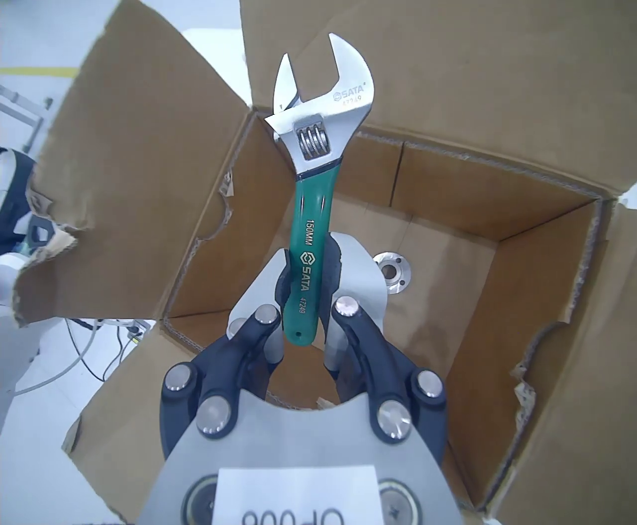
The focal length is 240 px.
Need to know how much deeper pixel (472, 406) is than pixel (537, 359).
A) 3.2 centimeters B) 16.9 centimeters C) 5.5 centimeters D) 9.7 centimeters
C) 5.5 centimeters
Report the depth value at pixel (226, 400).
A) 5.9 centimeters B) 3.9 centimeters
A) 5.9 centimeters
Measure how far pixel (52, 390) and pixel (226, 400) are from each other.
A) 111.0 centimeters B) 190.4 centimeters C) 559.8 centimeters D) 326.5 centimeters
B) 190.4 centimeters
Does pixel (52, 390) or pixel (350, 271) sit farther from the camera?
A) pixel (350, 271) B) pixel (52, 390)
B) pixel (52, 390)
Is pixel (252, 34) less than 40 centimeters out from the lens?
A) No B) Yes
B) Yes
From the camera, how far is pixel (175, 59)?
A) 16.7 centimeters B) 33.3 centimeters
A) 16.7 centimeters
What is the true 3D distance from pixel (252, 34) to pixel (350, 271)?
A) 21.2 centimeters B) 10.0 centimeters C) 45.2 centimeters D) 96.1 centimeters
A) 21.2 centimeters
